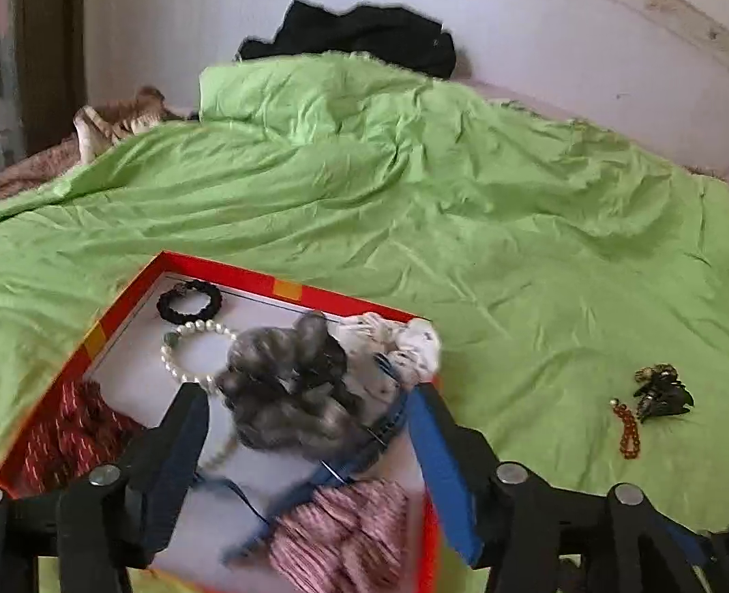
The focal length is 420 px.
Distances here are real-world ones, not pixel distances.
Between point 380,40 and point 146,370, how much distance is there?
68.4 cm

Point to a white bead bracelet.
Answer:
(187, 349)

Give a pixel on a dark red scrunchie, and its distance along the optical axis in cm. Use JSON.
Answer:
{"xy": [74, 437], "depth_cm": 19.3}

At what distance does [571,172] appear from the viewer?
1.955 feet

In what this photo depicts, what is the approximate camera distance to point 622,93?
74.8cm

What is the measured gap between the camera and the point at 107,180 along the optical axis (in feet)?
1.540

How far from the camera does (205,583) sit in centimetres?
18.5

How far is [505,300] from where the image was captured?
1.581 ft

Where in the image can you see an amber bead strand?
(628,430)

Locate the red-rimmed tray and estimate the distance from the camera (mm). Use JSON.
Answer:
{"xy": [425, 563], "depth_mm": 219}

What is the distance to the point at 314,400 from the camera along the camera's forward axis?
26.1cm

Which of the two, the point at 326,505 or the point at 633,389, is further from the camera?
the point at 633,389

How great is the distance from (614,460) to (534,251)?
330 mm

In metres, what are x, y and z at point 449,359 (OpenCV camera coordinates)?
(0.081, 0.060, 0.389)

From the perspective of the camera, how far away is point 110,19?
0.822 metres

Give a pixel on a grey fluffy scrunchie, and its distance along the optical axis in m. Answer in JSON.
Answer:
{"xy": [292, 380], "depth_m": 0.270}

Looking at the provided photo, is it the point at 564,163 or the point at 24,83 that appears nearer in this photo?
the point at 564,163

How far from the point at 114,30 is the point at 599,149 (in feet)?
3.996

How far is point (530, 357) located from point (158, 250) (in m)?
0.401

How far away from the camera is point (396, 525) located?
22.0 cm

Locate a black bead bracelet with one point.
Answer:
(189,300)

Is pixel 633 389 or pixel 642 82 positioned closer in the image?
pixel 633 389

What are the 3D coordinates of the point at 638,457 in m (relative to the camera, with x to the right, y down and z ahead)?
(0.279, 0.159, 0.331)
